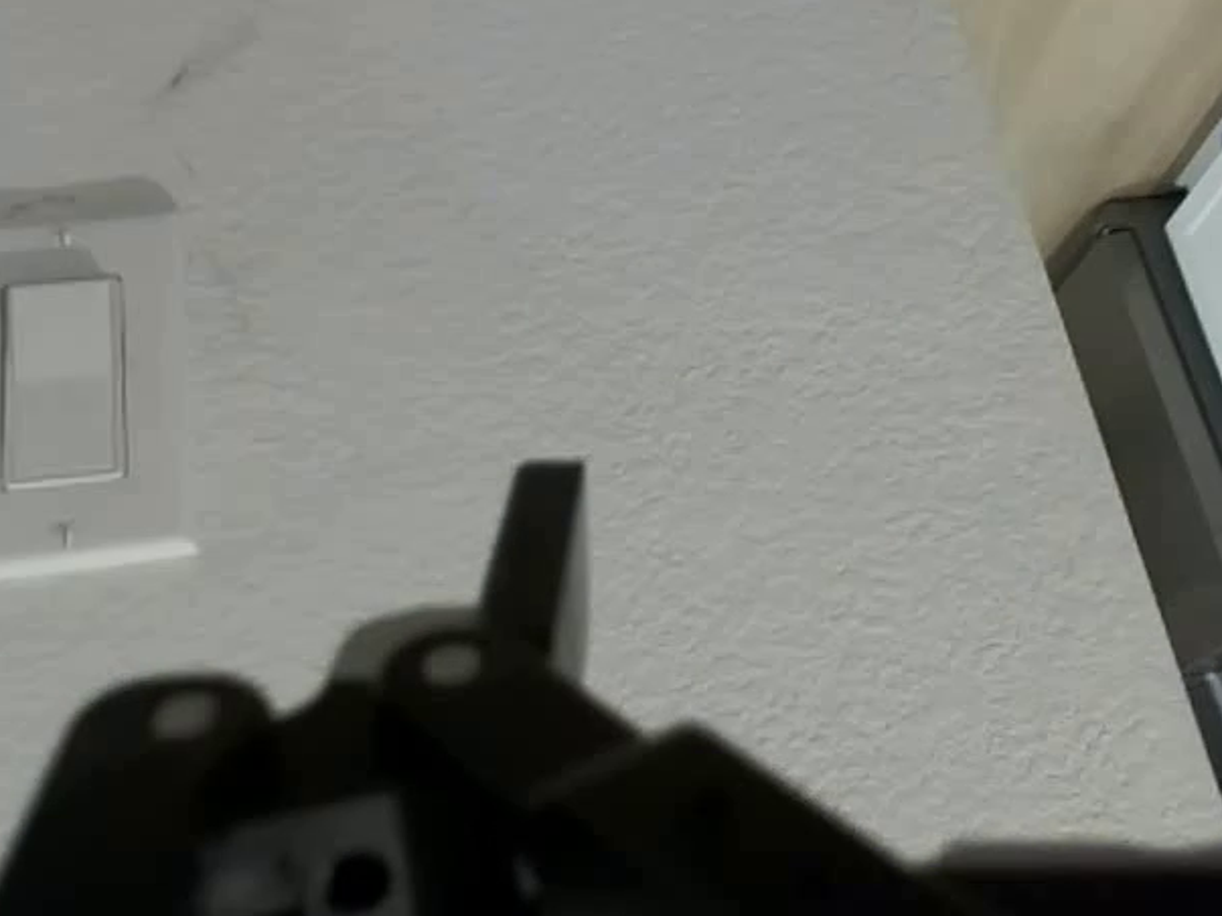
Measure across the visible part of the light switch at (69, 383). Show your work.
Actual span ≈ 3.3 cm
Endpoints: (3, 383), (122, 383)
Apparent span = 122 - 3 = 119 px
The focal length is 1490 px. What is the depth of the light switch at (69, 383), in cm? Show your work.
Distance from the camera = focal length * actual span / apparent span = 1490 * 3.3 / 119 = 41.3 cm
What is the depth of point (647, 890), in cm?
8.6
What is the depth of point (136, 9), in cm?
49.3
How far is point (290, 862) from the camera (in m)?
0.11
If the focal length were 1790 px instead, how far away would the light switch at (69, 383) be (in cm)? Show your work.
Distance from the camera = focal length * actual span / apparent span = 1790 * 3.3 / 119 = 49.6 cm
